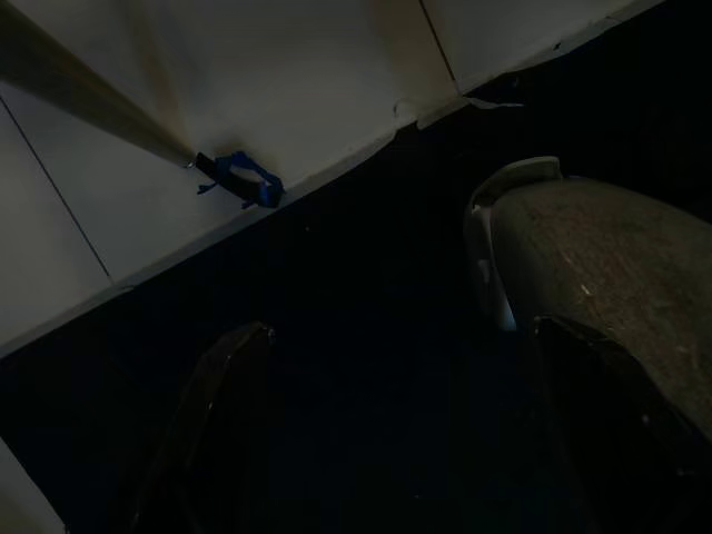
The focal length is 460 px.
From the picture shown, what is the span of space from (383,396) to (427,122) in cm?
19.0

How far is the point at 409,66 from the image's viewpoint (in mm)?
281

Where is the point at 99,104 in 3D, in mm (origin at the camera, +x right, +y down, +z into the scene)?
(-110, -68, 190)

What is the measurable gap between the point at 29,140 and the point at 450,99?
285 millimetres

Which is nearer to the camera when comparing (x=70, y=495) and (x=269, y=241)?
(x=269, y=241)

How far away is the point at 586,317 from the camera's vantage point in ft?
0.38

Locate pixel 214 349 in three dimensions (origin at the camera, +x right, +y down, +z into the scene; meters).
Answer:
(-0.028, 0.016, 0.087)

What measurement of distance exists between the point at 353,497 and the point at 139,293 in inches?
8.63

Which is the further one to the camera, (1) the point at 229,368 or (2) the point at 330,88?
(2) the point at 330,88

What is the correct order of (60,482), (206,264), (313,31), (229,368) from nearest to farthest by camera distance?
(229,368), (313,31), (206,264), (60,482)

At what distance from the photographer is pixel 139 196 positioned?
1.018 ft

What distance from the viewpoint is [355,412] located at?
0.33 meters

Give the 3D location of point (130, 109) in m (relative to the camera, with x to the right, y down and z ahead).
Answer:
(-0.110, -0.075, 0.216)

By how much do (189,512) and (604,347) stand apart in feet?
0.24

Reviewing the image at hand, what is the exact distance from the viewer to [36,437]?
13.91 inches

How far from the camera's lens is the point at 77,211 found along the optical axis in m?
0.32

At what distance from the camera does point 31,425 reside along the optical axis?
351mm

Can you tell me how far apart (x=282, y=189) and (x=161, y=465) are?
0.816 ft

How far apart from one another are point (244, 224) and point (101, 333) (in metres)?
0.14

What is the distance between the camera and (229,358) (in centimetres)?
8.4

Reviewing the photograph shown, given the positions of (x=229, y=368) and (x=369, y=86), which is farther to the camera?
(x=369, y=86)

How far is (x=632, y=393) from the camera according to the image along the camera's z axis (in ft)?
0.24

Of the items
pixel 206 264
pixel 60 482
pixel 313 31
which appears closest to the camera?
pixel 313 31
